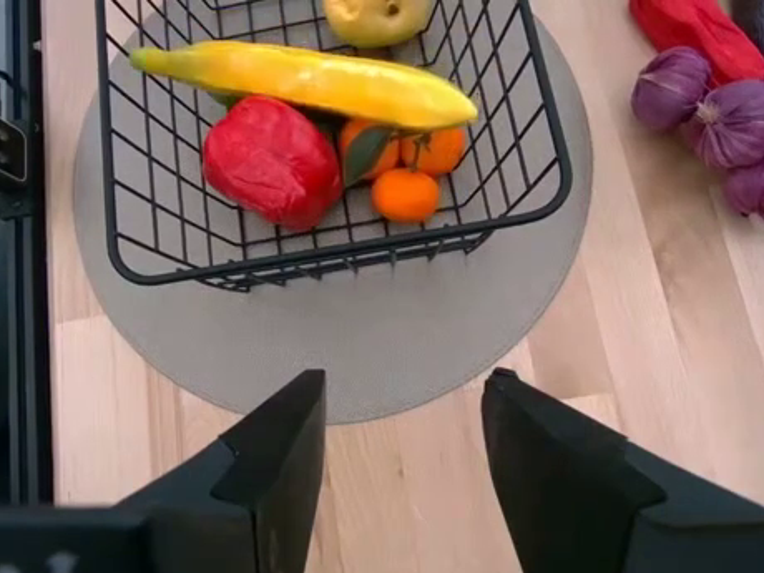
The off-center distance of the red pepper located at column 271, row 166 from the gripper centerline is 62 mm to the left.
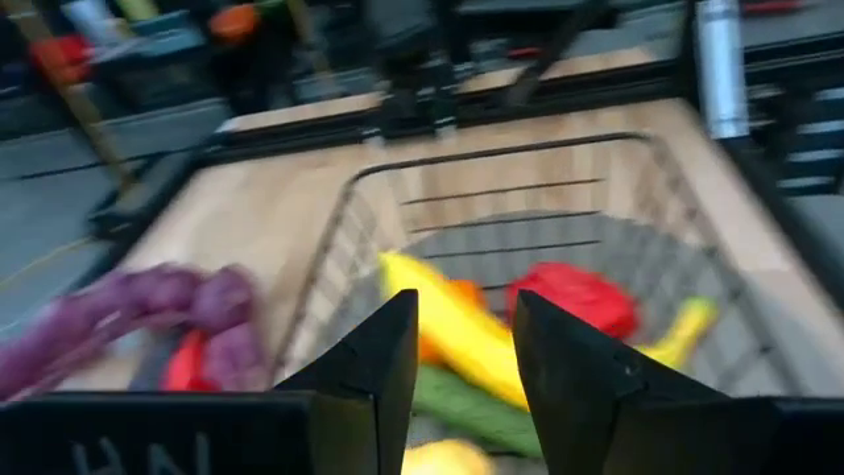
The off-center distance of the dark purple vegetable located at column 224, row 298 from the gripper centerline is 194 mm to the left.
